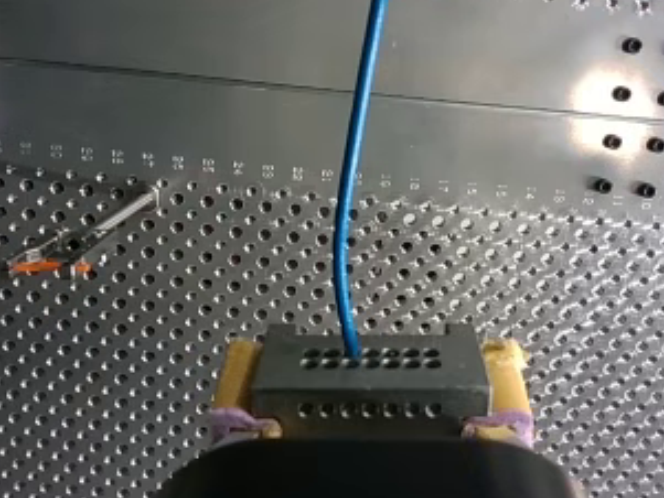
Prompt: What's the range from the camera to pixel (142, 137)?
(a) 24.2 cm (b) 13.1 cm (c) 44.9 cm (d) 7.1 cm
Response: (c) 44.9 cm

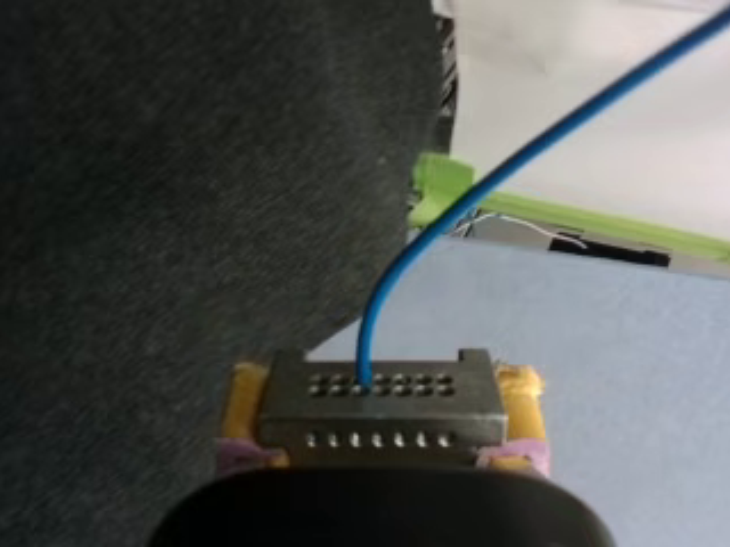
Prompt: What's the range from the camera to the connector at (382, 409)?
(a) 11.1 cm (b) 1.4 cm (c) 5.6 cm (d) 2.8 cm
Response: (a) 11.1 cm

